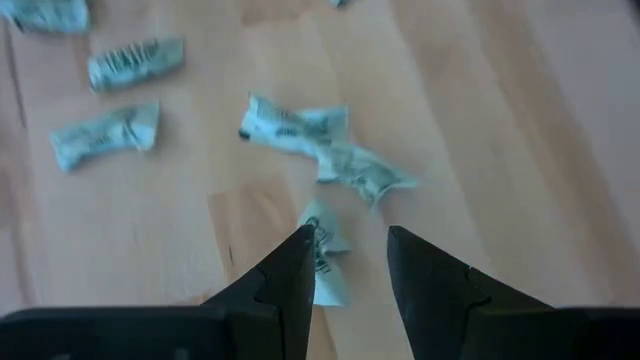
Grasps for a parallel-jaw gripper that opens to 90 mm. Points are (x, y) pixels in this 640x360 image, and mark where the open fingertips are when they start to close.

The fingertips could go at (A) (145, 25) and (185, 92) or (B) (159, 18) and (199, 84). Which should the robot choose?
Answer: A

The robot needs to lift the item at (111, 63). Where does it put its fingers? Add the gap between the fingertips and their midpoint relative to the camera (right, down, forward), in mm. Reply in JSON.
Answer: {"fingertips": [[125, 40], [150, 101]], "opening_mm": 42, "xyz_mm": [-105, -64, 182]}

